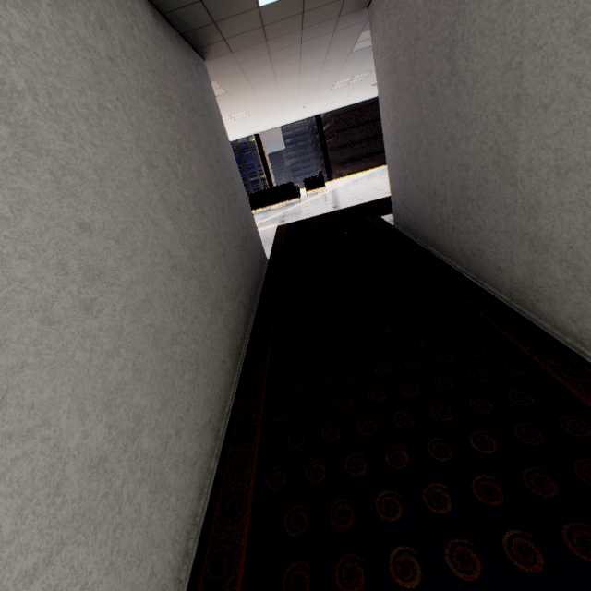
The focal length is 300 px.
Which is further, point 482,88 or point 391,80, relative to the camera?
point 391,80

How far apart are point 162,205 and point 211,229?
0.80 metres

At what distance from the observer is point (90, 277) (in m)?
1.17

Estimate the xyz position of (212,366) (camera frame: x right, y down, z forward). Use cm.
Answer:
(-58, 49, 206)

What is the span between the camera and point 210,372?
2.00 metres

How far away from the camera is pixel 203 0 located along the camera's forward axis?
8.97 feet

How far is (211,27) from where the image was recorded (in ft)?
10.6

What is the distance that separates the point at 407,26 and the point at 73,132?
3360 mm

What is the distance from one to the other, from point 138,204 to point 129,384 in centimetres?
98

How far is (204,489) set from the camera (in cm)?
160

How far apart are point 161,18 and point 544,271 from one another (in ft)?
12.6

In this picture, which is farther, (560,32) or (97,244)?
(560,32)

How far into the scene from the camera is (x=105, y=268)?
1.27 m

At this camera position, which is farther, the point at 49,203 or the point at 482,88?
the point at 482,88

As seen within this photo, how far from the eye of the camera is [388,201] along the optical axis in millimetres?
7102

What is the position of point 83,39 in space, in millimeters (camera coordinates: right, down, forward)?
(-1074, -1298, 1497)

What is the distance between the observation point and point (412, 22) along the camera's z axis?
9.40 feet

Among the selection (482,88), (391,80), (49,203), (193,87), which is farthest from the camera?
(391,80)

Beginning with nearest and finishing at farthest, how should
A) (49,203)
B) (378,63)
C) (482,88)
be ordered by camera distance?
(49,203)
(482,88)
(378,63)

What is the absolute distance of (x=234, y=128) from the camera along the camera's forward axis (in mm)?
10750

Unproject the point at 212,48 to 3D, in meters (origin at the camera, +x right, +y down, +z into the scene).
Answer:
(-1.06, -3.16, 3.78)

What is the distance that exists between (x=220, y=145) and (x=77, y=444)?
3.77 metres

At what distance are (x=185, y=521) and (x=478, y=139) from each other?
10.2 feet
